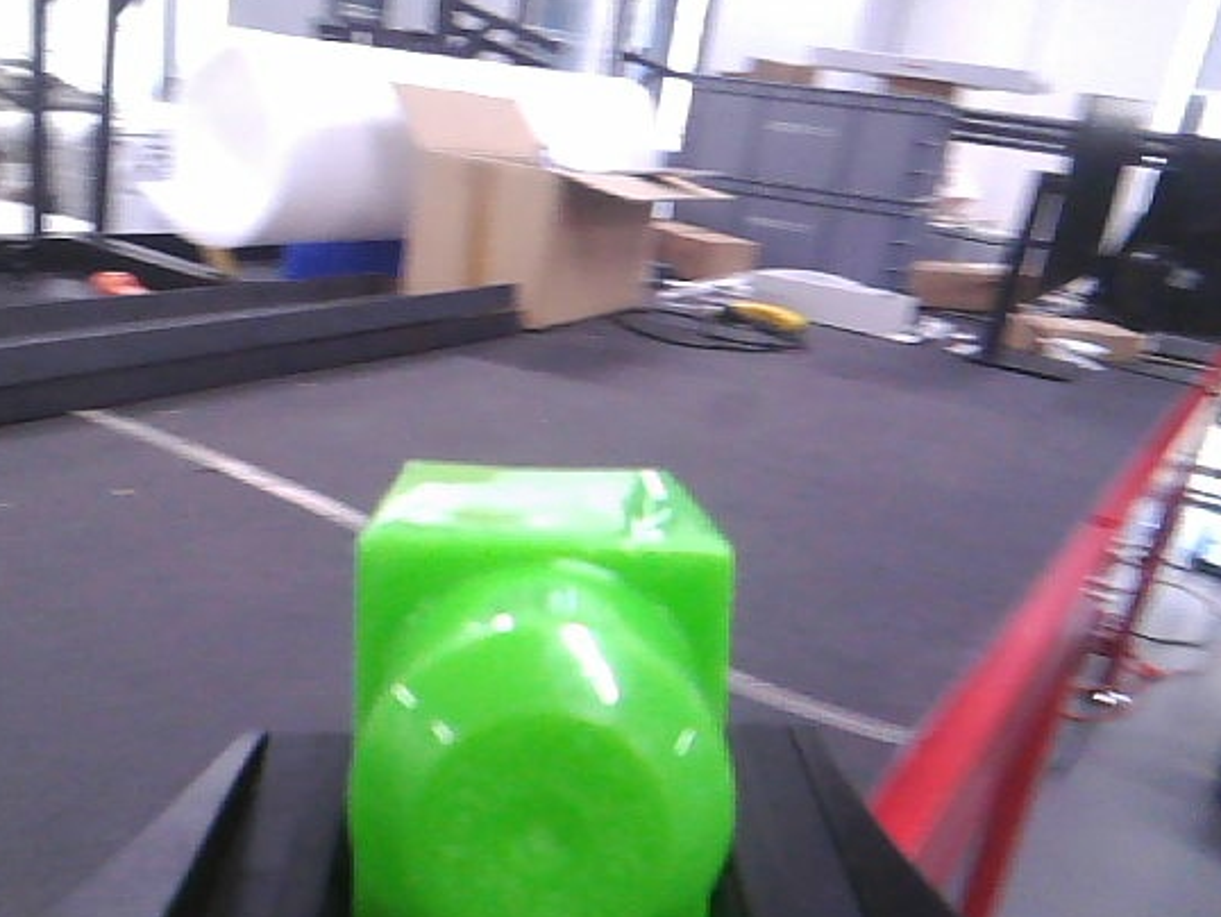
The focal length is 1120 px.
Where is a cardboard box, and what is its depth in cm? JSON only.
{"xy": [500, 219], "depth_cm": 183.8}
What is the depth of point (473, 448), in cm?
127.0
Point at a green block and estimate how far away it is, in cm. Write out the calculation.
Position in the image: (545, 786)
Endpoints: (352, 769), (729, 769)
Size in pixels = 729 − 352 = 377 px
Real size ≈ 3.2 cm
Distance = focal length × real size / size in pixels = 1120 × 3.2 / 377 = 9.5 cm
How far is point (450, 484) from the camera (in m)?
0.114
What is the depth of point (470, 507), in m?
0.109
